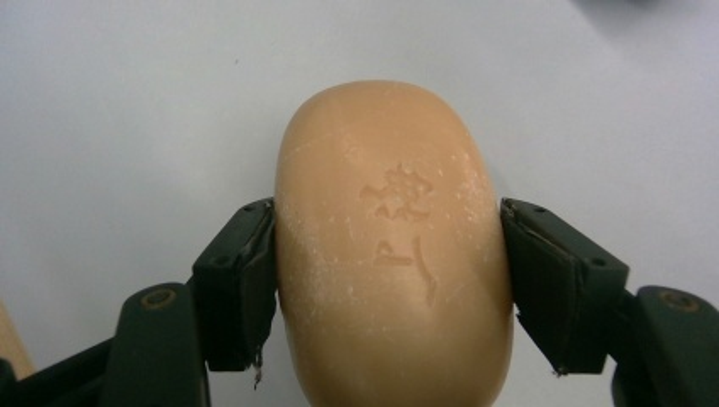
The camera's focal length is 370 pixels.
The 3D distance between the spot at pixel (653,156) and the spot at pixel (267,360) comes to twenty-two centimetres.
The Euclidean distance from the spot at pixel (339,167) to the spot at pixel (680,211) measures twenty centimetres.
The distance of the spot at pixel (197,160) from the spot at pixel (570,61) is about twenty centimetres.
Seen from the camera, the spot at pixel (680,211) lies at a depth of nineteen centimetres.
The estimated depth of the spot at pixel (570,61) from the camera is twenty centimetres.
